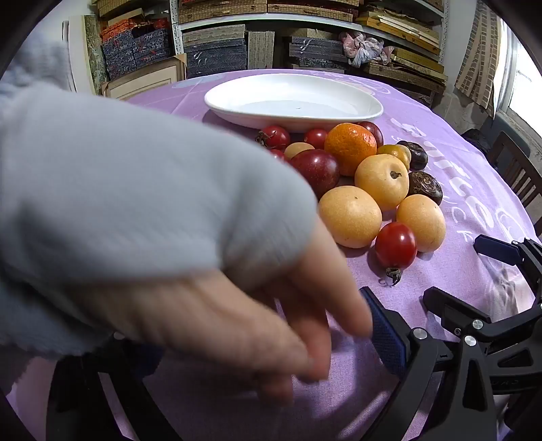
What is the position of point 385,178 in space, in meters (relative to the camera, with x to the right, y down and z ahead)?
(0.058, -0.031, 0.124)

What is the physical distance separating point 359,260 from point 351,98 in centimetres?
20.4

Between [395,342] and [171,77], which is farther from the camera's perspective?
[171,77]

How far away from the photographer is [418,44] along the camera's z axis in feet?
1.495

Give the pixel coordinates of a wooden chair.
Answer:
[518,173]

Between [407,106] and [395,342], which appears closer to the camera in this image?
[395,342]

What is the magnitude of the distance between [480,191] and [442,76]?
0.556 m

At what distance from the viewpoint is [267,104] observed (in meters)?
0.257

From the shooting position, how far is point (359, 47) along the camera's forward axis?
1.611ft

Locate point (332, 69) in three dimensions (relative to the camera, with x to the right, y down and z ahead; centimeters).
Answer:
(15.0, -46.6, 56.8)

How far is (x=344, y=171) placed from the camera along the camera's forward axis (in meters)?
0.148

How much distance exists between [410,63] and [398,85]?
0.079m

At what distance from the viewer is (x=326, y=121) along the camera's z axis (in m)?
0.170

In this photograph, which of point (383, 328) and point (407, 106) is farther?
point (407, 106)

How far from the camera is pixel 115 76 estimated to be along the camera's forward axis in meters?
0.509

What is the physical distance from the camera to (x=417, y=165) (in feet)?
0.580

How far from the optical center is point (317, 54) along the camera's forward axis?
54.1 centimetres

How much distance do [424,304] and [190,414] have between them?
0.123 m
